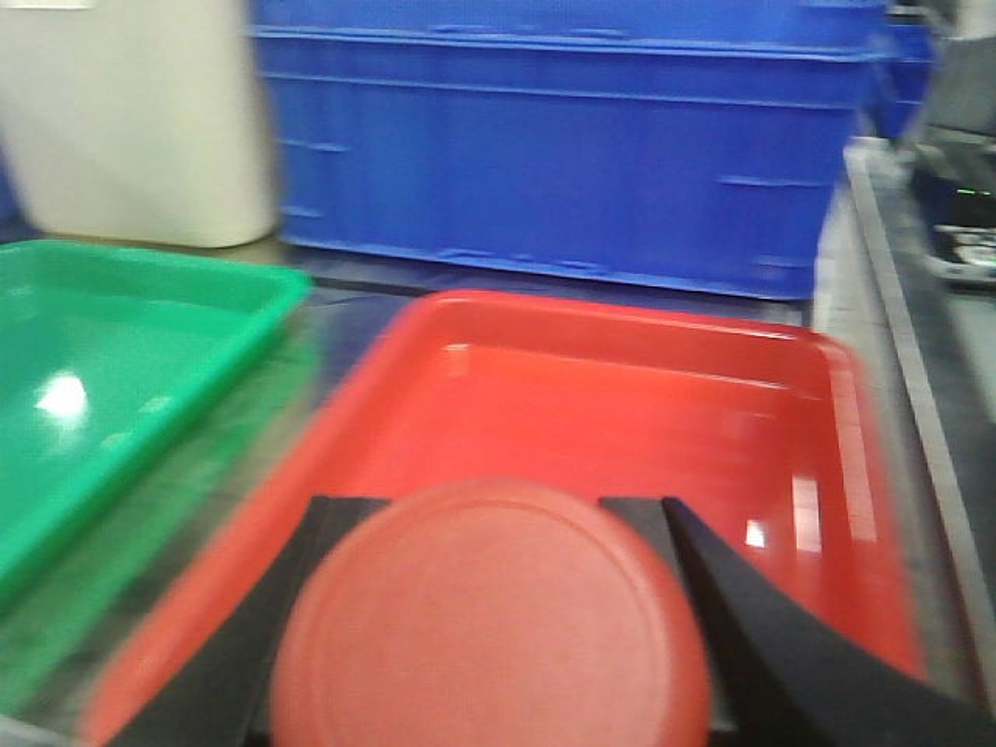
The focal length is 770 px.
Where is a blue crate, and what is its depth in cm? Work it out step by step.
Location: (673, 167)
Opposite edges: (283, 154), (837, 176)
Size in the image = √((837 − 283)² + (176 − 154)²) = 554 px
True size ≈ 38.9 cm
Distance = focal length × true size ÷ size in the image = 770 × 38.9 ÷ 554 = 54.1 cm
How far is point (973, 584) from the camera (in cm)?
30.0
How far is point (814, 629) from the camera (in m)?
0.082
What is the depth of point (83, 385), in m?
0.458
